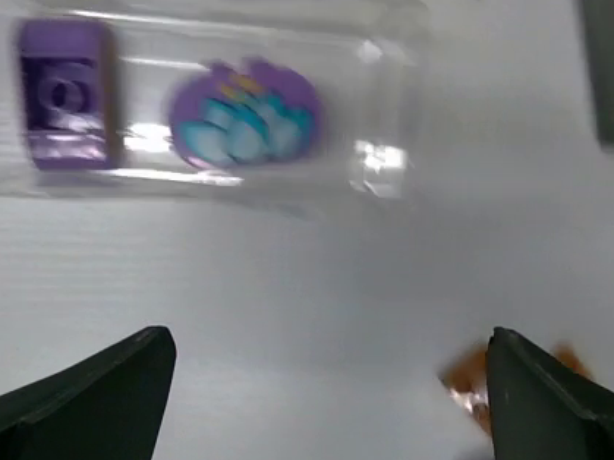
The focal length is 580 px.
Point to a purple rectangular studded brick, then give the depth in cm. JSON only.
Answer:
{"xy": [65, 106], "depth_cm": 24.5}

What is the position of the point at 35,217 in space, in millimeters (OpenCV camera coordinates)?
(-124, -5, 270)

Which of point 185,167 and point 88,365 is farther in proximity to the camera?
point 185,167

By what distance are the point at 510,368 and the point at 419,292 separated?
0.17 m

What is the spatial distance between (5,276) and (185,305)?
8.3 cm

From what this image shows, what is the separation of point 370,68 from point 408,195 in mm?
62

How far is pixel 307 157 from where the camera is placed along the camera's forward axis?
274mm

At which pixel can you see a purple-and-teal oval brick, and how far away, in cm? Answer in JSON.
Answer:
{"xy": [245, 120], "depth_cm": 23.4}

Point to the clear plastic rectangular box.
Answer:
[397,98]

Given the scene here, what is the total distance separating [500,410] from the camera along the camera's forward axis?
4.79 inches

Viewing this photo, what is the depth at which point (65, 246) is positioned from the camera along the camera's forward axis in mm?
273

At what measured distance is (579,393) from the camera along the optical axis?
0.307ft

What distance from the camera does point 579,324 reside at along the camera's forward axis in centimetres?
29.5

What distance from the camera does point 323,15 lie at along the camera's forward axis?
26.7cm

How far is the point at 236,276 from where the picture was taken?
0.918 ft

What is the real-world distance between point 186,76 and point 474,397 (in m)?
0.21

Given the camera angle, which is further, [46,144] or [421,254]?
[421,254]

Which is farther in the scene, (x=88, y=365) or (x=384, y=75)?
(x=384, y=75)

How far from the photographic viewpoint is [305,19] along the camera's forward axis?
266mm

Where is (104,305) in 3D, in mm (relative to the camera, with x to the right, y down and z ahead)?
(-96, 36, 277)
